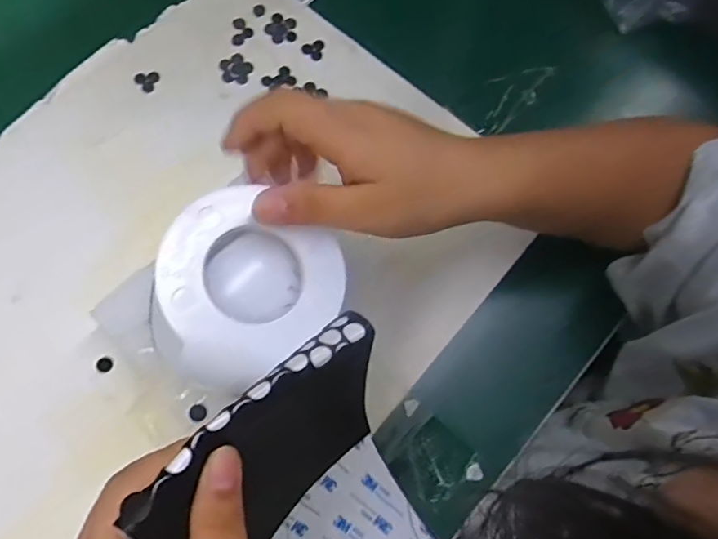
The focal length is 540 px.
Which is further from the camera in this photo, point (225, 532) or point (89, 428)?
point (89, 428)

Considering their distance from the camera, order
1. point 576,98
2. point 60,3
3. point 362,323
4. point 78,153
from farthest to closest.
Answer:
point 60,3, point 576,98, point 78,153, point 362,323

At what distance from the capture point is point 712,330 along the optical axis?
0.844ft

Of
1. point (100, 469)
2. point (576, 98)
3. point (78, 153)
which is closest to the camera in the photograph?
point (100, 469)

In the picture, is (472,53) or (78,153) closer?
(78,153)

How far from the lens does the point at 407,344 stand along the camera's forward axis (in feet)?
1.291

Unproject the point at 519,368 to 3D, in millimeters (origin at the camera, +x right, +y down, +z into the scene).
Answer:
(120, 74, 404)

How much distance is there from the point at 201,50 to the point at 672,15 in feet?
1.298

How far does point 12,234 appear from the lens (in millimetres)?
382

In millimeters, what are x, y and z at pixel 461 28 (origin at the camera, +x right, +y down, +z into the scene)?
(109, -258, 578)

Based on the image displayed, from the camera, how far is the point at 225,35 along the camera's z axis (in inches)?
17.26

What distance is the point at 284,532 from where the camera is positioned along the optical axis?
0.293 m

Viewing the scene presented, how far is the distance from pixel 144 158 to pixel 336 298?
23.1 cm

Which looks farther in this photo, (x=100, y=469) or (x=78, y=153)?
(x=78, y=153)

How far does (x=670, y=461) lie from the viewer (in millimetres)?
248

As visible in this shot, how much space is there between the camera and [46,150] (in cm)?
40.3

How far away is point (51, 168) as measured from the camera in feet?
1.307

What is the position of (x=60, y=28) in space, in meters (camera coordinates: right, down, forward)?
(-0.574, -0.464, 1.048)

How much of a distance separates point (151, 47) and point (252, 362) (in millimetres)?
304

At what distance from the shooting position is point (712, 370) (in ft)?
0.880

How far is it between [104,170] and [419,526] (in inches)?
13.04

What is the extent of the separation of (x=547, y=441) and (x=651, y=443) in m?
0.084

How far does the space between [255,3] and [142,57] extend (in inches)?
4.00
